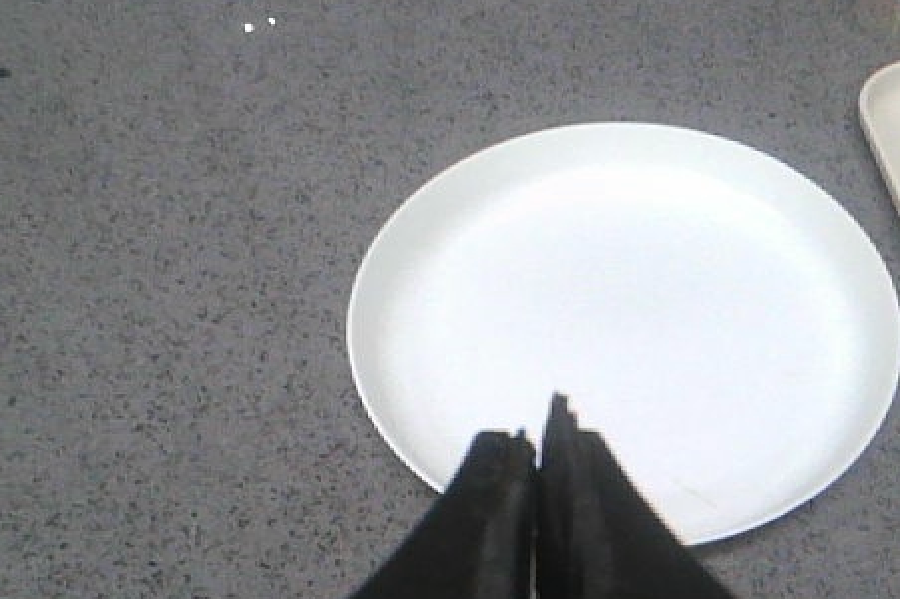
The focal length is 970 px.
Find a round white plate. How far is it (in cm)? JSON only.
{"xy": [654, 273], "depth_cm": 36.7}
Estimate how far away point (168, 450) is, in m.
0.325
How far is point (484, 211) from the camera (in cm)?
38.5
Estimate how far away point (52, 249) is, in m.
0.390
